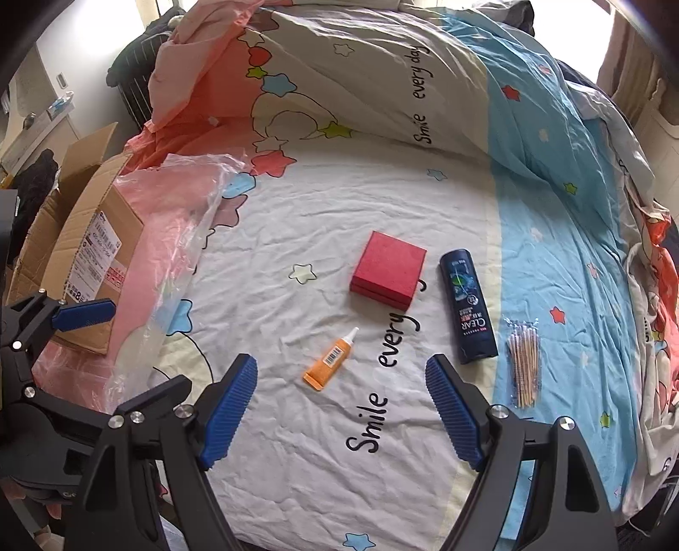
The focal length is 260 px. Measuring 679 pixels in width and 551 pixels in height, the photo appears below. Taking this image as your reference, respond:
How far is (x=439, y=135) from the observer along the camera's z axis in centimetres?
37.7

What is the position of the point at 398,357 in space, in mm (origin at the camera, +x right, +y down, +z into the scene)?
(62, 73, 268)

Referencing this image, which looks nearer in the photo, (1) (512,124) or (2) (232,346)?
(2) (232,346)

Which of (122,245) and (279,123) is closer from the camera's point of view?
(122,245)

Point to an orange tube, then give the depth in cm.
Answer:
[331,359], 25.8 cm

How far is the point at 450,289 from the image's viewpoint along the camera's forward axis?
286 millimetres

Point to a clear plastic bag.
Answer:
(187, 221)

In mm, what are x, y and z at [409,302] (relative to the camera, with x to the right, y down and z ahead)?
(74, 13, 269)

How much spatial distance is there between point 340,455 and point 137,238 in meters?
0.451

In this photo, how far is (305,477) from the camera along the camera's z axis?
0.216 meters

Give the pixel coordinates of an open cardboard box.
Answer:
[85,237]

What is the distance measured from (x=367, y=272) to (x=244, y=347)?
0.521ft

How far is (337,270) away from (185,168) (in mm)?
308

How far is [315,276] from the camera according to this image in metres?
0.309

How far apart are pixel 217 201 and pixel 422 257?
28.0cm

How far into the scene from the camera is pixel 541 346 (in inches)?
10.36

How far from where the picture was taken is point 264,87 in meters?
0.373

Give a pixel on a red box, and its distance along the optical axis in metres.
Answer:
[388,270], 0.274 metres

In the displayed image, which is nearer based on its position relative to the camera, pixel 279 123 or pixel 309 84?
pixel 309 84

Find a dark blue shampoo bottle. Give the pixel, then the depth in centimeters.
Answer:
(467, 306), 26.4 centimeters

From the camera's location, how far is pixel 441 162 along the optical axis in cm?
40.5

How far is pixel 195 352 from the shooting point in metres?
0.270

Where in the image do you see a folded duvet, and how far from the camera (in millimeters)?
(382, 76), 320 millimeters
